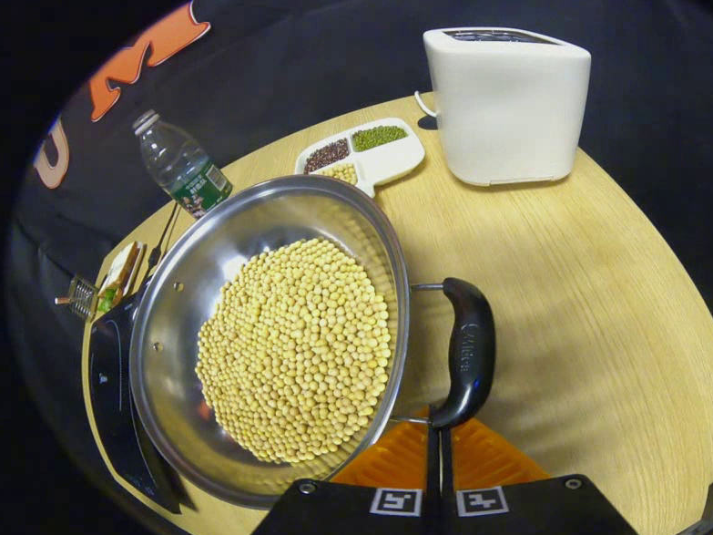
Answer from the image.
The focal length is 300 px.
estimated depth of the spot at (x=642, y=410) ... 91 millimetres
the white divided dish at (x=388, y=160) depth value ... 303 millimetres
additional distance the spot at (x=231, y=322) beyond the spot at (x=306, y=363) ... 54 millimetres
